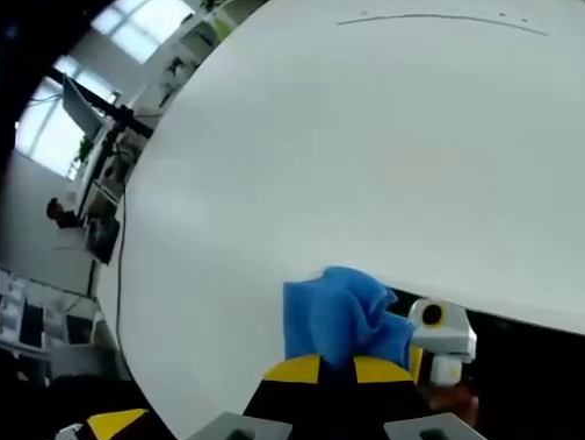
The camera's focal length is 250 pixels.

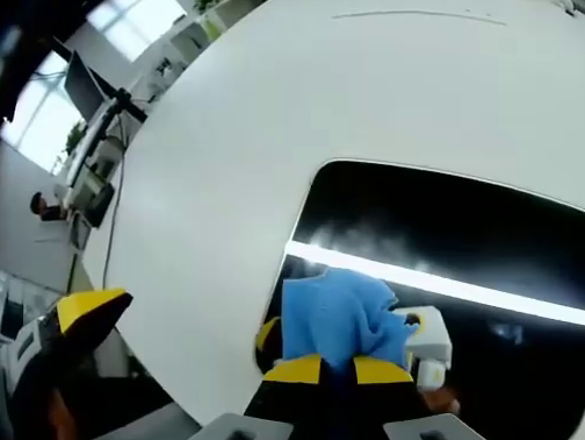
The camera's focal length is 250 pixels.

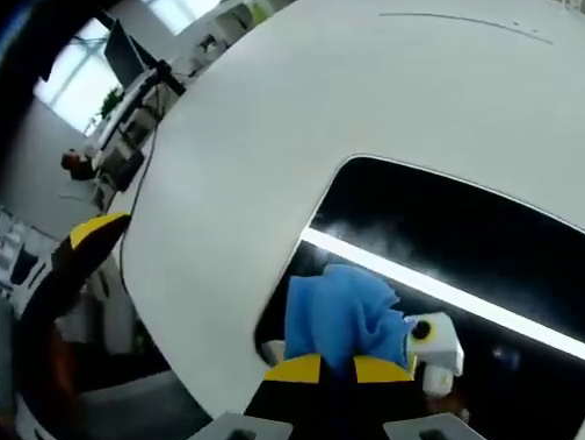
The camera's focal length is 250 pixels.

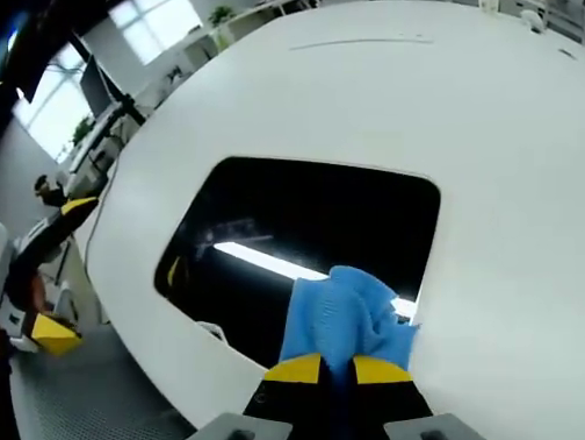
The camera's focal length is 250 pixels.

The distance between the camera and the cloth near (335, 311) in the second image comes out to 0.10 m.
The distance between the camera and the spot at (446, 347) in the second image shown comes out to 0.09 m.
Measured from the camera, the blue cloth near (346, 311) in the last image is 0.10 m away.
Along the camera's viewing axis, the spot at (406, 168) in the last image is 0.18 m out.
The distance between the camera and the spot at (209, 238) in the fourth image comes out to 0.21 m.
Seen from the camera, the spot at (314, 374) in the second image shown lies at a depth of 0.08 m.
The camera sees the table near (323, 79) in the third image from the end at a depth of 0.24 m.
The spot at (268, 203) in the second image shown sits 0.20 m from the camera.
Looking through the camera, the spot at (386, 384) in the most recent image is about 0.07 m away.
